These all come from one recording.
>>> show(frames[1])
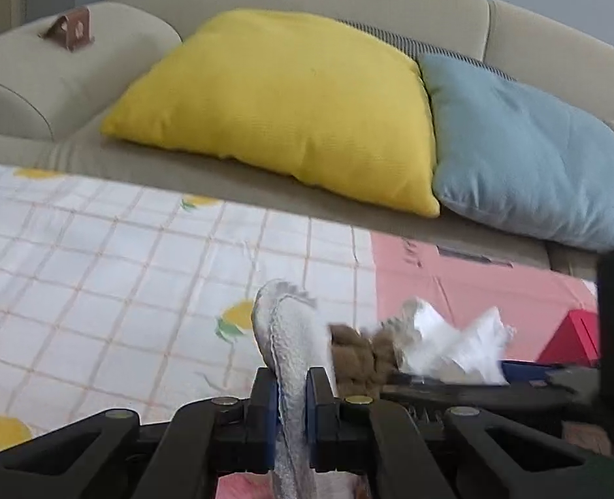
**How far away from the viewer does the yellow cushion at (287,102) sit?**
585 mm

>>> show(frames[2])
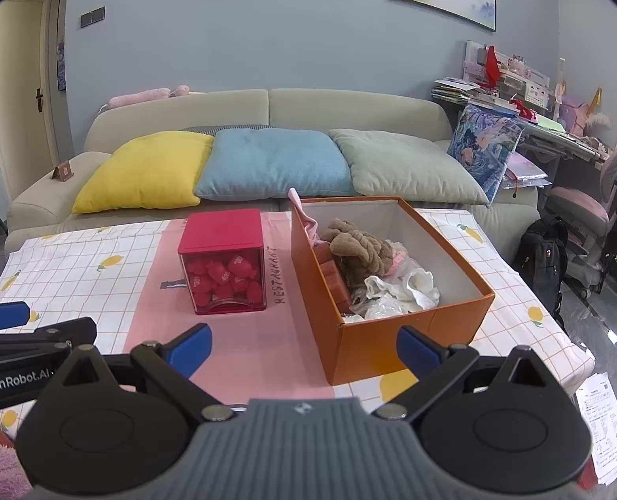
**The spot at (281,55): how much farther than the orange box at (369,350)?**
997 mm

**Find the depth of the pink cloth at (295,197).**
507 mm

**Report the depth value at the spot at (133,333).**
394 mm

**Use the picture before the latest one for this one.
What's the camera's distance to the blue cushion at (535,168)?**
586 mm

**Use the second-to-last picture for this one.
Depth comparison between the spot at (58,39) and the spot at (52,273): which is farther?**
The spot at (58,39)

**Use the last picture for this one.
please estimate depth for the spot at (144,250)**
583 mm

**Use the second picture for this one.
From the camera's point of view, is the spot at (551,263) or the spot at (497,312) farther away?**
The spot at (551,263)

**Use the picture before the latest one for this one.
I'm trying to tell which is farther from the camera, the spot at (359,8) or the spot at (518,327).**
The spot at (359,8)

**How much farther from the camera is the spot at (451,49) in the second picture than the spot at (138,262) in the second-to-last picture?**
908 mm

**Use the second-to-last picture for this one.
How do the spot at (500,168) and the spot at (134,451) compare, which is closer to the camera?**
The spot at (134,451)

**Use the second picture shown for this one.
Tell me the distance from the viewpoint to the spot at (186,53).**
1220 mm

